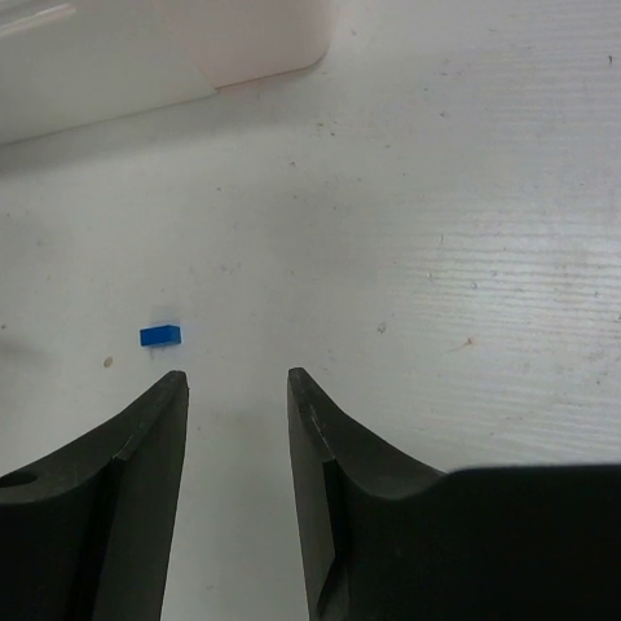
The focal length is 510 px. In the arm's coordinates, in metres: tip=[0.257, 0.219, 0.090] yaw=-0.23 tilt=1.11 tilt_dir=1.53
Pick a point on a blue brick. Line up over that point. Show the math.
Blue brick: at (158, 335)
Going straight down, the gripper lands at: (302, 390)
Error right in the image ~ -0.065 m
Error up in the image ~ 0.026 m
Image right, in the arm's axes = (cos(yaw), sin(yaw)) = (cos(-0.23), sin(-0.23)) = (0.974, -0.228)
Image up, in the arm's axes = (-sin(yaw), cos(yaw)) = (0.228, 0.974)
Move = error right * image right + error up * image up = -0.065 * (0.974, -0.228) + 0.026 * (0.228, 0.974) = (-0.057, 0.040) m
Goal = tip + move = (0.257, 0.219) + (-0.057, 0.040) = (0.200, 0.259) m
Distance to move = sqrt((-0.057)**2 + 0.040**2) = 0.070 m
Lined up to begin with (within 0.02 m)? 0.070 >= 0.02, so no
